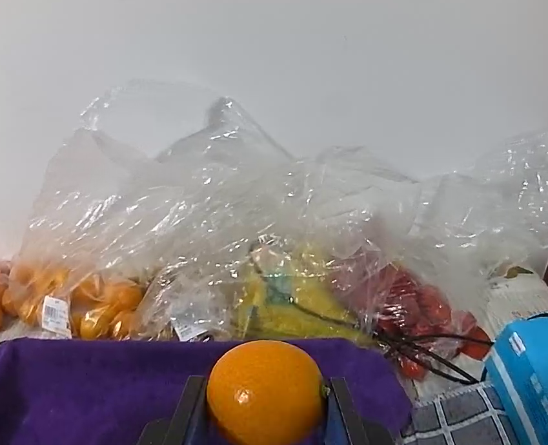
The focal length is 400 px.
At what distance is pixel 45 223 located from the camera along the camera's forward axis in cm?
36.4

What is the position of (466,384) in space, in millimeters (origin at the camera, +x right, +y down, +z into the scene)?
(167, 132, 291)

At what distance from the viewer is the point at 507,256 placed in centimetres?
41.3

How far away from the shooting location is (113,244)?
38.1cm

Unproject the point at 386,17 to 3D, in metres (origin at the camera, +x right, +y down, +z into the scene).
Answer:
(0.109, -0.204, 0.343)

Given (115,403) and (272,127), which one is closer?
(115,403)

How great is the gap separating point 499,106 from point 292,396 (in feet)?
1.370

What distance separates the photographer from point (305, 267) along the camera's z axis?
0.336 m

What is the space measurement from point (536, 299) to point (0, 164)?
65.3cm

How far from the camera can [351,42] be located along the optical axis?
35.6 centimetres

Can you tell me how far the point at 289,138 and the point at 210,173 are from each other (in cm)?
9.0

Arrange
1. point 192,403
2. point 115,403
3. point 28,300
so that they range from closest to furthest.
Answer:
point 192,403 < point 115,403 < point 28,300

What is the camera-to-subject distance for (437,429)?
259mm

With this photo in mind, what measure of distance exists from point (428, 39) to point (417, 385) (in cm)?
32.9

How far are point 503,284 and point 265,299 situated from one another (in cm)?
29.5

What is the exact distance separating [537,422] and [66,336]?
435mm

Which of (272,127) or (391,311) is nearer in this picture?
(391,311)

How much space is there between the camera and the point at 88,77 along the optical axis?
0.357m

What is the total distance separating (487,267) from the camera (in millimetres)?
391

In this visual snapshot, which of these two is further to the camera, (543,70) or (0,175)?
(0,175)

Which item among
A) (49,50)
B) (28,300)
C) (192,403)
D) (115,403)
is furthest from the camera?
(28,300)

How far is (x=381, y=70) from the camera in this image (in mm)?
369

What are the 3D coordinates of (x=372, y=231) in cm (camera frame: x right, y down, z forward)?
(8.9, 0.6, 35.2)
